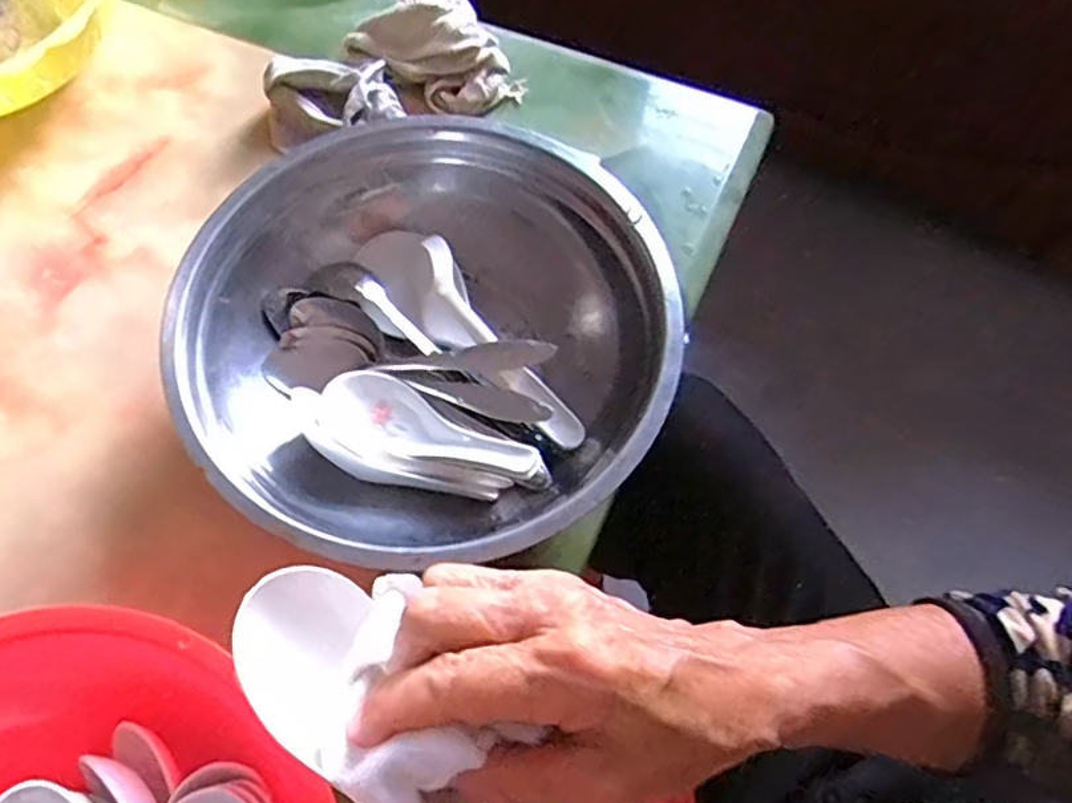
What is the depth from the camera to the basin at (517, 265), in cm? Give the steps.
Edges: (159, 340), (687, 340)
Real size across the view ≈ 29.3 cm
Apparent size = 687 - 159 = 528 px
Focal length ≈ 750 px
Distance from the camera = focal length × real size / apparent size = 750 × 29.3 / 528 = 41.6 cm
